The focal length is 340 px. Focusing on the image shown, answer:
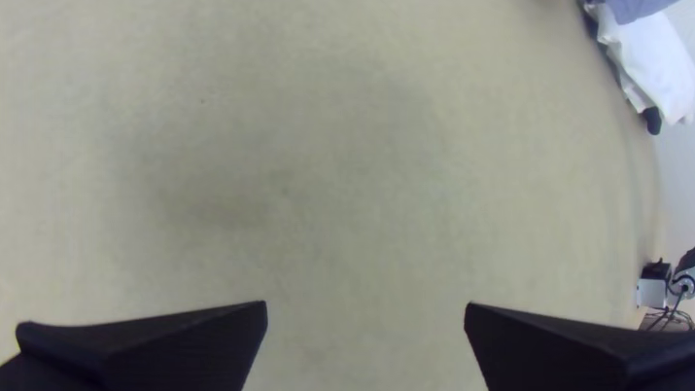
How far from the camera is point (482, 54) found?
0.871ft

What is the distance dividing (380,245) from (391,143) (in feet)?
0.219

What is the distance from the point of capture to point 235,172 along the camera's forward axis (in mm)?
176

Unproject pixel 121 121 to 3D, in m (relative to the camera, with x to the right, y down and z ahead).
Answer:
(-0.124, -0.044, 0.152)

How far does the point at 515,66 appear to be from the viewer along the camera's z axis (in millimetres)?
286

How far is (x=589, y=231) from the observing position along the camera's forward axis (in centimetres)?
32.0

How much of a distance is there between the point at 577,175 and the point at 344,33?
295 millimetres

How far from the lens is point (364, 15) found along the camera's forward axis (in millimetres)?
219

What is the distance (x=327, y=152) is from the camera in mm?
198

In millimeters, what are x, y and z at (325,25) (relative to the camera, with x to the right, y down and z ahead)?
(-16, -115, 206)

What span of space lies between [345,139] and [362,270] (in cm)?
8.1

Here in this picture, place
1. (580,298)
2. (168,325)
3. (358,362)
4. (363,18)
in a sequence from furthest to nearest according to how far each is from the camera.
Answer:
(580,298)
(363,18)
(358,362)
(168,325)

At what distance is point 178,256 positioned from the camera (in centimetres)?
15.9

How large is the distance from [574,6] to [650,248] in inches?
18.49

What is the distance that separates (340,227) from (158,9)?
18.2 cm

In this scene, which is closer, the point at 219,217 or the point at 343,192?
the point at 219,217

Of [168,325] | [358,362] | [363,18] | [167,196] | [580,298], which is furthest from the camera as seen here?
[580,298]

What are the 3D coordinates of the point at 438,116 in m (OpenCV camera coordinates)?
(0.066, -0.059, 0.236)

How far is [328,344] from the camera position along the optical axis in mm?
186

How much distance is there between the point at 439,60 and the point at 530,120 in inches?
4.57

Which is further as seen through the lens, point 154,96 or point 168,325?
point 154,96

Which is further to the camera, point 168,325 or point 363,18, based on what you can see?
point 363,18

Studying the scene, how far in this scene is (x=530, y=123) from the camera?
0.284m
